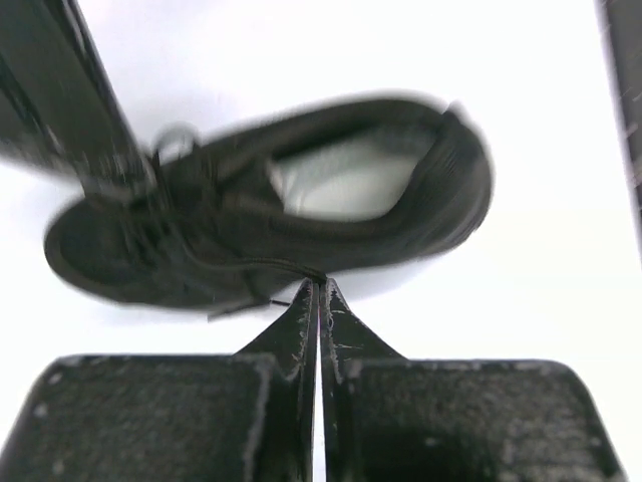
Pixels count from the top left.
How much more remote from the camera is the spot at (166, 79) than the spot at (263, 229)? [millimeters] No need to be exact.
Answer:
116
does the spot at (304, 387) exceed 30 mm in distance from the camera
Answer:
yes
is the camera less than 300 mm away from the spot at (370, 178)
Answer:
yes
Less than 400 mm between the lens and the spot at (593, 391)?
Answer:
yes
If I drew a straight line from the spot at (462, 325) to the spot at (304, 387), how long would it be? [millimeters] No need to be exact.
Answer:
224
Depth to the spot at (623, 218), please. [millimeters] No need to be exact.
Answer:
232
